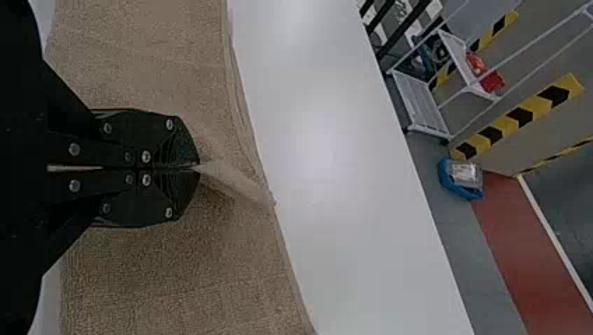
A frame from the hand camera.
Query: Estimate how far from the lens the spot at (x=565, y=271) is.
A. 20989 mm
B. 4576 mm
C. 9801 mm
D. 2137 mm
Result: D
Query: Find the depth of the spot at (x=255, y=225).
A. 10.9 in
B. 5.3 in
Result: A
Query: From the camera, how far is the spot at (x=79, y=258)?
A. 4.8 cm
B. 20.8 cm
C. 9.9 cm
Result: B
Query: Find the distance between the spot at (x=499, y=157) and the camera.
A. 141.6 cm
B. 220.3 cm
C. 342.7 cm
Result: B
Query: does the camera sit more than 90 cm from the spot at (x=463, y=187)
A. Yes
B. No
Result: A
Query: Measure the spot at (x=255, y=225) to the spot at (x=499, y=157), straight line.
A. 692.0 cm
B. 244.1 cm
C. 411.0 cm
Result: B
